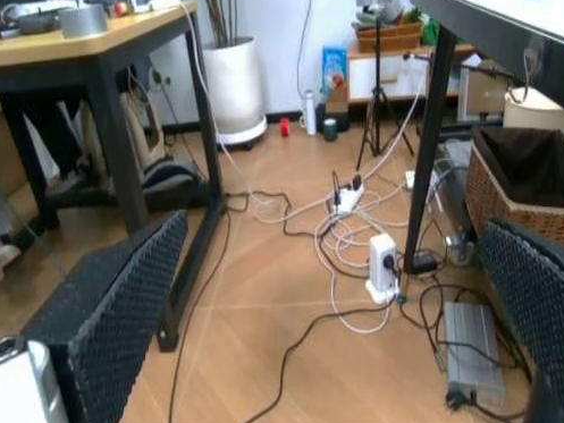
I need to know which is nearer the camera, pixel (444,187) or pixel (216,383).
Pixel (216,383).
how far is pixel (249,422) from pixel (179,352) in real life
In feet, please.
1.1 ft.
Along the camera's depth axis, how much farther is pixel (235,86) than pixel (128,214) in feet?
3.9 ft.
Quick one: depth of pixel (179,352) in feet?
4.0 ft.
Depth estimate for pixel (373,127), please. In feet, please.
7.2 ft.
What depth does the camera see pixel (249,422) at in feet?
3.2 ft.
